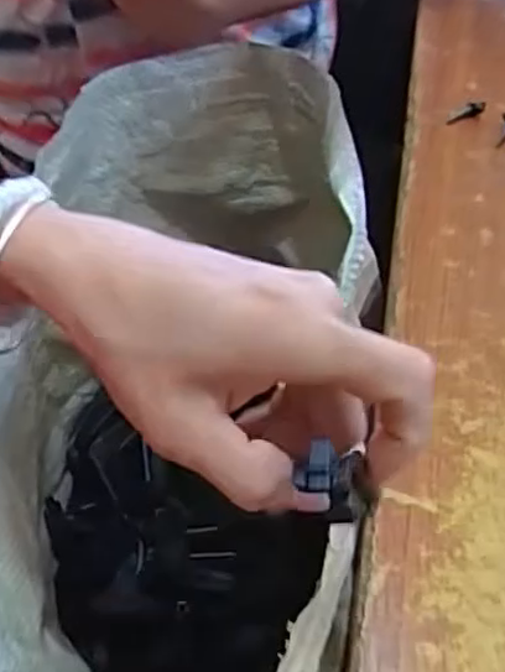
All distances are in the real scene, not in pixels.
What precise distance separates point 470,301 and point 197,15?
221mm

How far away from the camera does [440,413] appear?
0.393 meters

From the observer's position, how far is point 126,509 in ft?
1.862

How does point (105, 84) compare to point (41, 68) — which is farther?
point (41, 68)

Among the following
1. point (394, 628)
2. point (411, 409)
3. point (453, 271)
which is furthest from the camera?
point (453, 271)

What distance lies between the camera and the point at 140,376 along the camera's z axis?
0.719ft

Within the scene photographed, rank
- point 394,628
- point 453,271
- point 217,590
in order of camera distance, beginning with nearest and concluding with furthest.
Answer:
point 394,628, point 453,271, point 217,590

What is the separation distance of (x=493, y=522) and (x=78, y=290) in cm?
23.1

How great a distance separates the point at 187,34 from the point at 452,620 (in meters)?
0.357

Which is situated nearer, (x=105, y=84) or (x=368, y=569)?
(x=368, y=569)

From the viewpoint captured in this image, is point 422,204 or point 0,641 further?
point 422,204

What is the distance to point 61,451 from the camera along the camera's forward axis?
592 mm

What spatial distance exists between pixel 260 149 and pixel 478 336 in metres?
0.214

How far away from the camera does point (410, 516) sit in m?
0.358

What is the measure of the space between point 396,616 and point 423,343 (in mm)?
154

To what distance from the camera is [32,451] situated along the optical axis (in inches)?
21.28

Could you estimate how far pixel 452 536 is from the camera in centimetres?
35.1

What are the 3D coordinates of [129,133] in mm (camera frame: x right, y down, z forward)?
(-80, -130, 510)

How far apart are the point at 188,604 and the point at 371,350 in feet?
1.278

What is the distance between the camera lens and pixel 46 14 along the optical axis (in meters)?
0.539

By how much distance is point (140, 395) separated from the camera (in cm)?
22.0

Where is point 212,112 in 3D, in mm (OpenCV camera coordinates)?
(-26, -147, 521)

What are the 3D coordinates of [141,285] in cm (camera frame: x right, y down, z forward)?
(-3.3, -1.5, 22.8)
